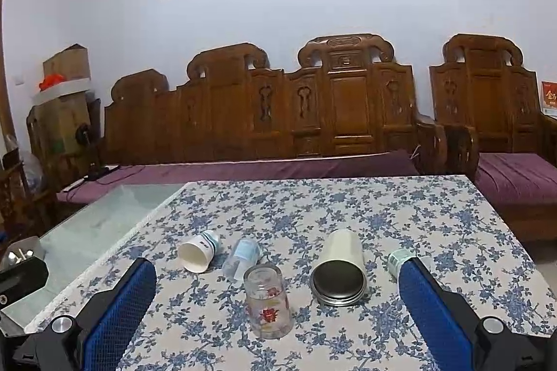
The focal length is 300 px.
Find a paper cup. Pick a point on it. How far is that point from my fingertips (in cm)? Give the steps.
Where the fingertips would meet: pixel (280, 260), depth: about 12.9 cm
Paper cup: pixel (196, 253), depth: about 56.4 cm
Ahead = object depth - fingertip depth = 56.4 - 12.9 = 43.5 cm
Right of the fingertips: about -16.1 cm
Down from the fingertips: about 11.2 cm
Total distance = sqrt(ahead^2 + right^2 + down^2) = sqrt(43.5^2 + (-16.1)^2 + 11.2^2) = 47.7 cm
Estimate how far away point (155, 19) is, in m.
1.704
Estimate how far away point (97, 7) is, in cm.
176.7
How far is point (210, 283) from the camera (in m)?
0.540
